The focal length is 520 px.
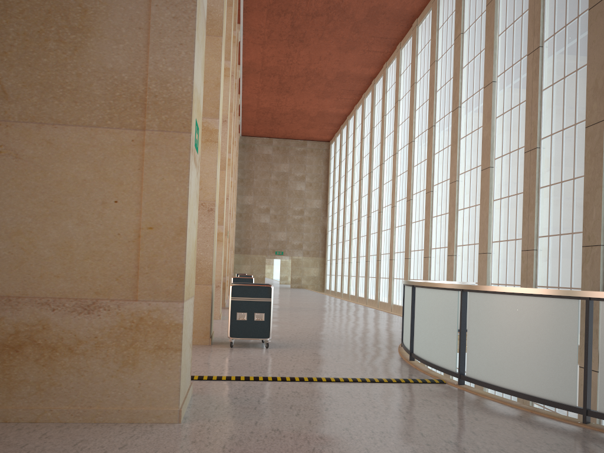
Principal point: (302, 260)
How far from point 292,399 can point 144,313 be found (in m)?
2.64

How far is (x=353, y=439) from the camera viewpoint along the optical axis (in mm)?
5929

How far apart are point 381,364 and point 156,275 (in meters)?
6.11

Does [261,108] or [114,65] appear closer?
[114,65]

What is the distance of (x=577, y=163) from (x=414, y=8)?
1842 cm

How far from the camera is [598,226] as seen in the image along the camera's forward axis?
48.0 feet

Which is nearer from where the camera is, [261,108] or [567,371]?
[567,371]

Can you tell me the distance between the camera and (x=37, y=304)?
6.14 m

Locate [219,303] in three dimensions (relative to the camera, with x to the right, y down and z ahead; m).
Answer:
(-3.06, 1.59, 19.42)

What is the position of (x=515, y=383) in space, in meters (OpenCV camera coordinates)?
(3.22, 1.84, 7.86)

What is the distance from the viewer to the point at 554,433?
21.1 feet

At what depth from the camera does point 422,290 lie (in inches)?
426

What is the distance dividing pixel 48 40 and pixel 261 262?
54157 mm

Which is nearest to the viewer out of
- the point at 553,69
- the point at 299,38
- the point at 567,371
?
the point at 567,371

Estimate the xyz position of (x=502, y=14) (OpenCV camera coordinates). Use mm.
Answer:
(8068, -9893, 20967)

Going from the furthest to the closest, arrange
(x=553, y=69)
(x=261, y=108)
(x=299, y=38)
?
(x=261, y=108)
(x=299, y=38)
(x=553, y=69)

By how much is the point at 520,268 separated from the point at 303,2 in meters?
20.3

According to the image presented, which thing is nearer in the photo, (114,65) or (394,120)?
(114,65)

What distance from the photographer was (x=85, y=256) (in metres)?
6.24

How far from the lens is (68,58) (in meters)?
6.26

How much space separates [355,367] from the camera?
10.5m

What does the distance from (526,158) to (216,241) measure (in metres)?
11.6

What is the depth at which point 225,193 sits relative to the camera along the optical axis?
64.0ft
